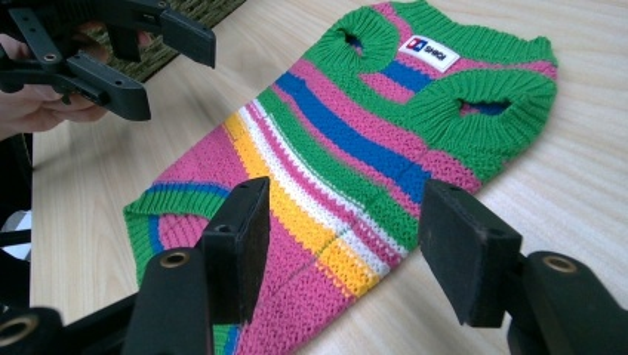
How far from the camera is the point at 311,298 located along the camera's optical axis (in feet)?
0.486

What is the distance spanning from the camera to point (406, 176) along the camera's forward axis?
155 millimetres

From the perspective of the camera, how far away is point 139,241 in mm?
217

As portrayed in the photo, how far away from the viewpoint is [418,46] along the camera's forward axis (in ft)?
0.644

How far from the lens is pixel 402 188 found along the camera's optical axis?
0.501 ft

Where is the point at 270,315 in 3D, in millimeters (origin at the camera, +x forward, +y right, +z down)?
(148, -20, 63)

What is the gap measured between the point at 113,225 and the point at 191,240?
8.9 cm

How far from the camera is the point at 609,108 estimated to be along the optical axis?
0.146 metres

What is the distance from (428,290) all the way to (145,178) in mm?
228

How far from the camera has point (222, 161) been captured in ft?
0.712

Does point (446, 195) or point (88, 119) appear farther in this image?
point (88, 119)

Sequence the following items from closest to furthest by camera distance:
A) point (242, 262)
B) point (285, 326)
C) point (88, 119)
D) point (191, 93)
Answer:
point (242, 262)
point (285, 326)
point (88, 119)
point (191, 93)

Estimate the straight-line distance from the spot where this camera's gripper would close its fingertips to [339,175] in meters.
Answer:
0.062

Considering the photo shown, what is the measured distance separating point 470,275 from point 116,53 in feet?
0.890

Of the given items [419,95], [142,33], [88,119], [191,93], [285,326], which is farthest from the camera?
[191,93]

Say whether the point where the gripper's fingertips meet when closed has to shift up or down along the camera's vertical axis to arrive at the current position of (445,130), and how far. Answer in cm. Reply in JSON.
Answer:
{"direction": "up", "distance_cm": 3.2}

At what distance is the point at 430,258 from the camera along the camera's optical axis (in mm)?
94

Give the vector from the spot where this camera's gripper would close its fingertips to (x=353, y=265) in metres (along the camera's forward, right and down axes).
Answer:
(0.036, 0.010, 0.032)

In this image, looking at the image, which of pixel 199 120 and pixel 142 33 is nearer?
pixel 142 33

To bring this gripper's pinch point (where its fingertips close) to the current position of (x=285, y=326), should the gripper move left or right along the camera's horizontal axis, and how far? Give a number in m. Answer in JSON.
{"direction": "left", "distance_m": 0.021}

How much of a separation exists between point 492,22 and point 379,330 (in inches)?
7.55

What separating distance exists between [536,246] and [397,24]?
0.531 ft

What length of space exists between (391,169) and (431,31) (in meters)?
0.104

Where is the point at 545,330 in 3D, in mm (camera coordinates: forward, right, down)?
(53, 39, 25)

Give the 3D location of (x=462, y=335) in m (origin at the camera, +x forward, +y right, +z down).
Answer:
(0.126, 0.059, 0.062)

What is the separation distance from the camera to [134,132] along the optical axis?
1.001 ft
